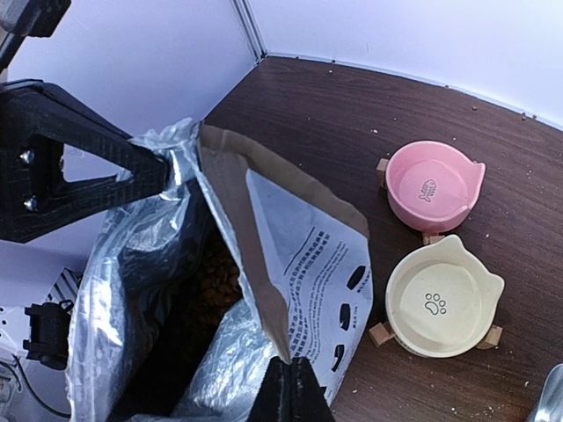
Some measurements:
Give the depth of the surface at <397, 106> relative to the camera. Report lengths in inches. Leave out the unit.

19.9

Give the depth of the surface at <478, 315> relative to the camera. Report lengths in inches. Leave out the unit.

10.8

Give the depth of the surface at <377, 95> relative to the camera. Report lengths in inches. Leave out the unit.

21.0

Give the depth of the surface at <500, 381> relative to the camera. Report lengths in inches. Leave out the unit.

9.7

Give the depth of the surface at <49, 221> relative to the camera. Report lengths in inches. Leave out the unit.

4.0

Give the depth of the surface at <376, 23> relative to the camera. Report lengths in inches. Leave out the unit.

19.9

